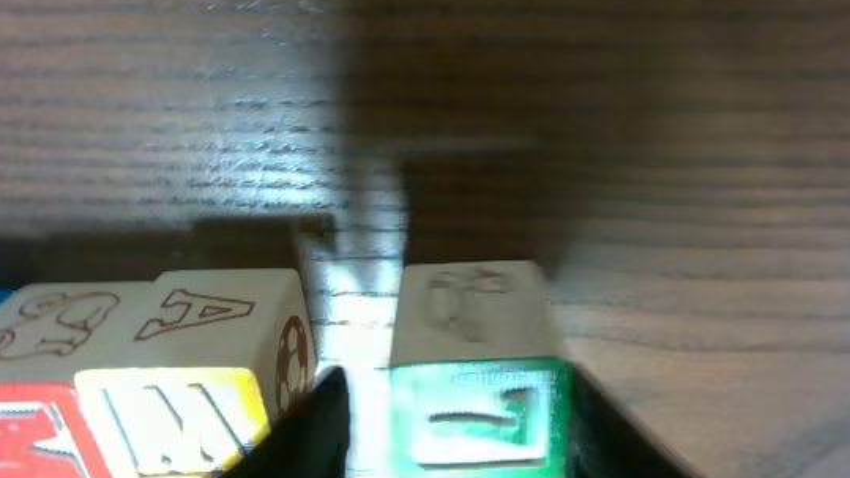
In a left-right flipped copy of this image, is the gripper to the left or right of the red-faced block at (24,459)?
left
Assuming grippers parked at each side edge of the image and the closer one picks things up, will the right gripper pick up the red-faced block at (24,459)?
no
